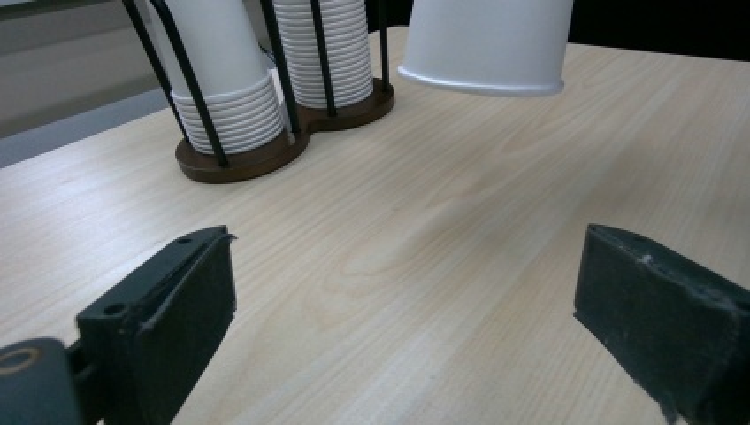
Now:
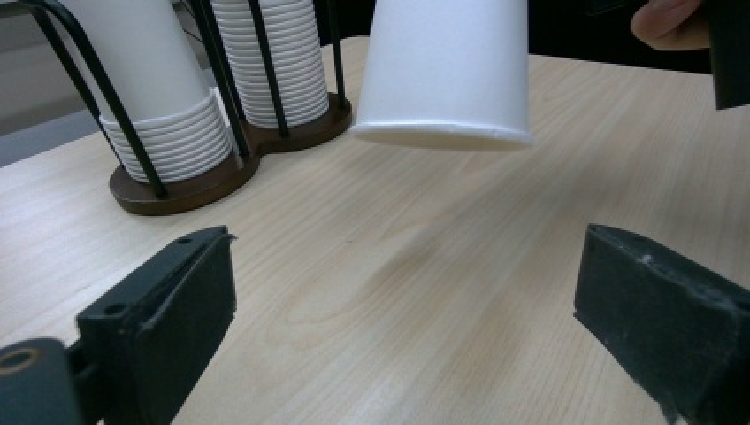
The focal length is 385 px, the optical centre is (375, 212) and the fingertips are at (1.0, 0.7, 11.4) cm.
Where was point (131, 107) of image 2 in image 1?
[203, 83]
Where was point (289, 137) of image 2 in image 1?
[336, 117]
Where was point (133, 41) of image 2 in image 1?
[208, 24]
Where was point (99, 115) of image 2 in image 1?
[171, 91]
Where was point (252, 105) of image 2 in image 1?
[303, 87]
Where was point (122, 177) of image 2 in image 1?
[187, 149]
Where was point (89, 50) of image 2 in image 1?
[174, 32]
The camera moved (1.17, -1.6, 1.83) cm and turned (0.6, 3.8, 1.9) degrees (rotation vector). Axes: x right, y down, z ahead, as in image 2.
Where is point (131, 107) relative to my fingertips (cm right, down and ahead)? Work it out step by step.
Match in image 1: (203, 83)
Lens distortion: small
Without the rotation = (203, 83) rotated by (-0.6, -3.8, -1.9) degrees = (168, 90)
Parallax in x = 168 − 131 = 37 px
Pixels from centre = 168 − 375 = -207 px
Depth = (focal length × move right − pixels from centre × move ahead) ÷ parallax = (385 × 1.17 − (-207) × 1.83) ÷ 37 = (450.45 − (-378.81)) ÷ 37 = 829.26 ÷ 37 = 22.4 cm
Right of the camera = (x − centre x) × depth ÷ focal length = (131 − 375) × 22.4 ÷ 385 = -14.2 cm
Down from the camera = (y − centre y) × depth ÷ focal length = (107 − 212) × 22.4 ÷ 385 = -6.1 cm
From the fingertips = (right, down, depth) − fingertips = (-14.2, -6.1, 22.4) − (1.0, 0.7, 11.4) = (-15.2, -6.8, 11.0) cm
Between the fingers? no
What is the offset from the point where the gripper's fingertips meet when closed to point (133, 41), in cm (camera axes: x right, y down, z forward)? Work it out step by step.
Match in image 1: (208, 24)
Lens distortion: small
Without the rotation = (208, 24) rotated by (-0.6, -3.8, -1.9) degrees = (171, 29)
Parallax in x = 171 − 133 = 38 px
Pixels from centre = 171 − 375 = -204 px
Depth = (focal length × move right − pixels from centre × move ahead) ÷ parallax = (385 × 1.17 − (-204) × 1.83) ÷ 38 = (450.45 − (-373.32)) ÷ 38 = 823.77 ÷ 38 = 21.7 cm
Right of the camera ≈ -13.8 cm
Down from the camera ≈ -9.7 cm
From the fingertips = (right, down, depth) − fingertips = (-13.8, -9.7, 21.7) − (1.0, 0.7, 11.4) = (-14.8, -10.4, 10.3) cm
Between the fingers? no
